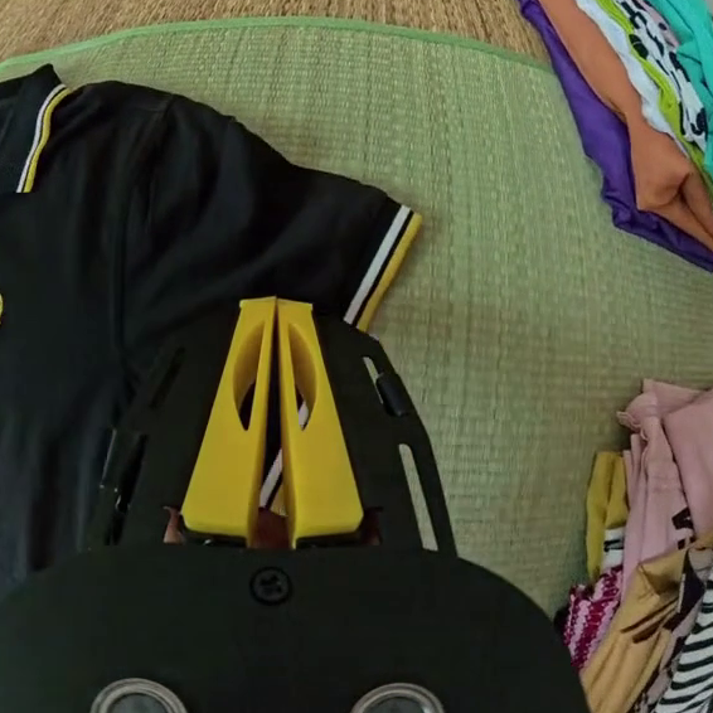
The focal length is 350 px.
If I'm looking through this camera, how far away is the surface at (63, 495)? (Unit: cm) The surface at (63, 495) sits about 15.1 centimeters away.
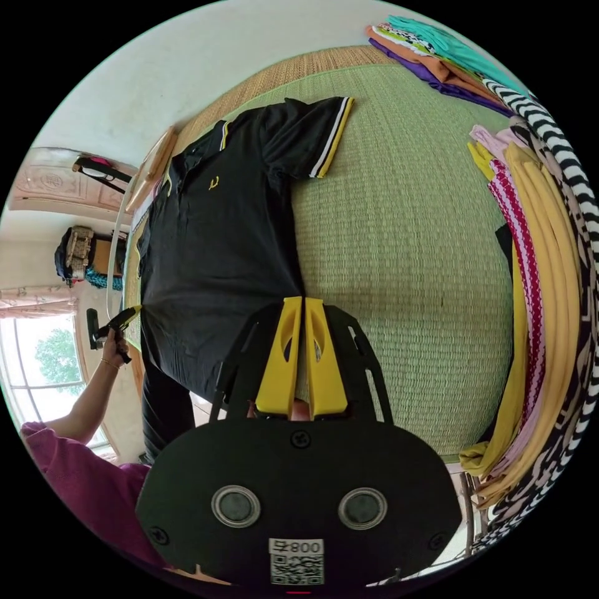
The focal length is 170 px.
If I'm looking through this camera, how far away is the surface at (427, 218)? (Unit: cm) The surface at (427, 218) sits about 12.9 centimeters away.
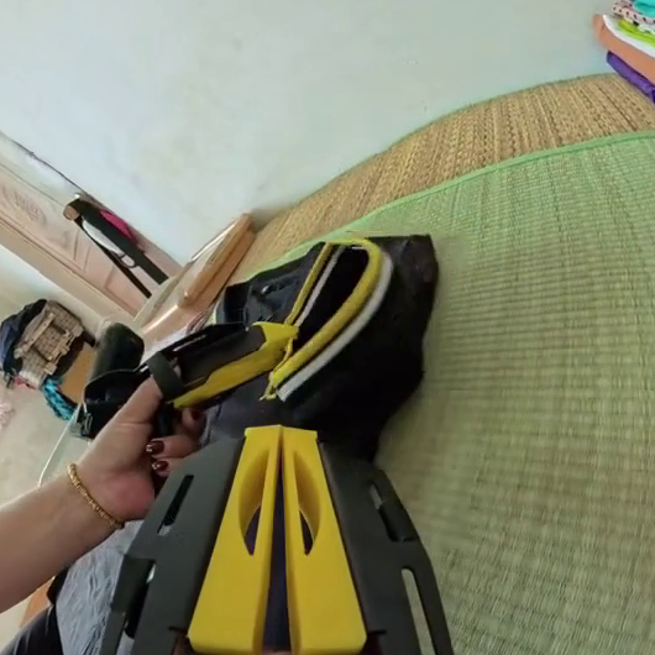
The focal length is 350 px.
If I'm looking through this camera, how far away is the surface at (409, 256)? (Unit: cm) The surface at (409, 256) sits about 30.4 centimeters away.
